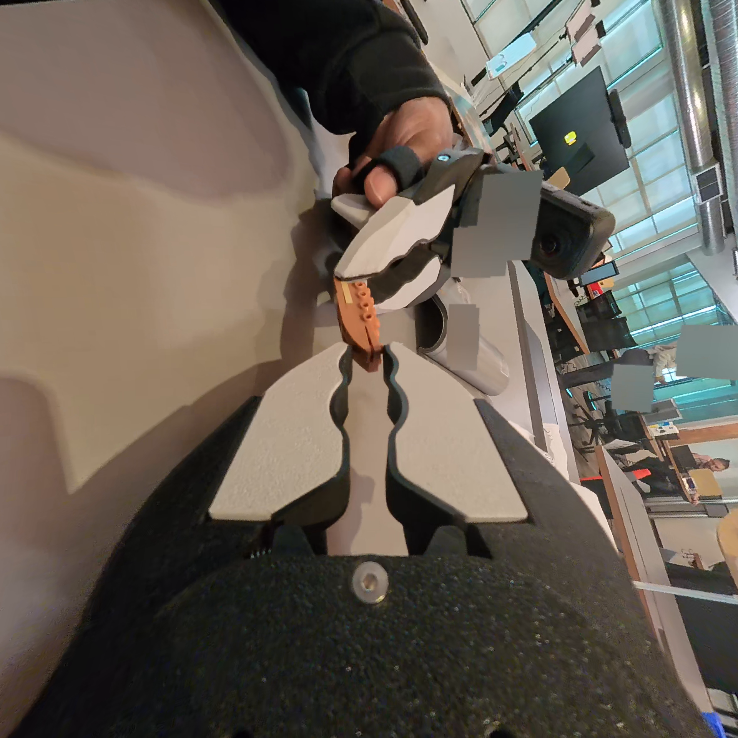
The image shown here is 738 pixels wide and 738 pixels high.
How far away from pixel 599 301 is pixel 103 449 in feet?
16.85

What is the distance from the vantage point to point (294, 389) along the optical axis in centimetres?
9.8

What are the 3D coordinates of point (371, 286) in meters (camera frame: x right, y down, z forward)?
(0.002, -0.051, 0.191)

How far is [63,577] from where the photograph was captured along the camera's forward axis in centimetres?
9.6

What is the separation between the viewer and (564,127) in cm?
453.8

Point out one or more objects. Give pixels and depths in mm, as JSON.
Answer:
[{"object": "dark monitor", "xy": [579, 132], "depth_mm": 4497}]

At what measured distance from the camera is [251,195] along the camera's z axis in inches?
8.07

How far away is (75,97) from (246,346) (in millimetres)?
137

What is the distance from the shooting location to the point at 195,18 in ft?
0.73

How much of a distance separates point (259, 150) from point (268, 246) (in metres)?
0.09

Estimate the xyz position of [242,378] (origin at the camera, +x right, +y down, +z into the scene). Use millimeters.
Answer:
(-65, 5, 159)

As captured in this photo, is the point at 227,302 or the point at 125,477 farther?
the point at 227,302

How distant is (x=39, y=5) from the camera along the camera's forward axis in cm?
14.7

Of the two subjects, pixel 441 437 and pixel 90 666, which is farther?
pixel 441 437

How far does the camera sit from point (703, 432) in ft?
16.18

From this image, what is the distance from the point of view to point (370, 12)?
0.22 m

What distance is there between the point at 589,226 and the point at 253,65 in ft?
0.94

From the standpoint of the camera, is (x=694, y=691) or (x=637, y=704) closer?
(x=637, y=704)
